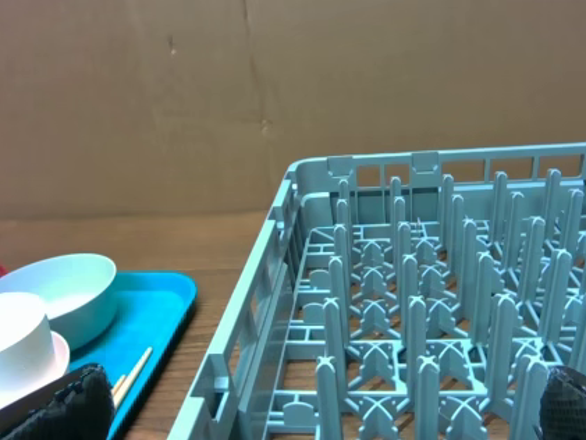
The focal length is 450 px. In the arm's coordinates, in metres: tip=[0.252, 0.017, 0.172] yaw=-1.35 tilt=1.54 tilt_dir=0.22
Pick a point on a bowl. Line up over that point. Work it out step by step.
Bowl: pixel (70, 280)
Where the gripper would land: below the picture
Gap right in the picture ≈ -0.272 m
Gap up in the picture ≈ 0.311 m
Picture right, in the arm's axes = (cos(yaw), sin(yaw)) = (cos(-1.35), sin(-1.35)) = (0.219, -0.976)
Picture up, in the arm's axes = (-sin(yaw), cos(yaw)) = (0.976, 0.219)
Move = gap right × picture right + gap up × picture up = -0.272 × (0.219, -0.976) + 0.311 × (0.976, 0.219) = (0.244, 0.334) m
Goal = tip + move = (0.252, 0.017) + (0.244, 0.334) = (0.496, 0.351) m
Distance to move = √(0.244² + 0.334²) = 0.414 m
Already lined up (within 0.02 m)? 0.414 ≥ 0.02, so no
